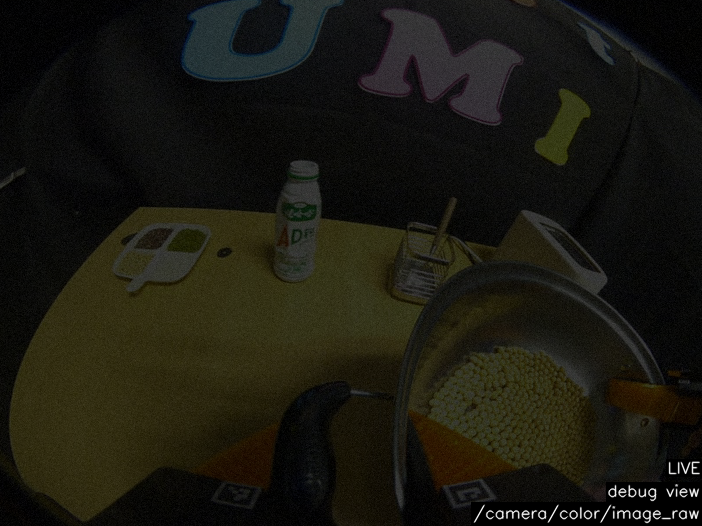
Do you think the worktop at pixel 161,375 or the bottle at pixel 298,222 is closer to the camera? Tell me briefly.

The worktop, I think.

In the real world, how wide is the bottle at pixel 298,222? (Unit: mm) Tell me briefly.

60 mm

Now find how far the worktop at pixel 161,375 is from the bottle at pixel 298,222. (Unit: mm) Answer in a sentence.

I get 288 mm.

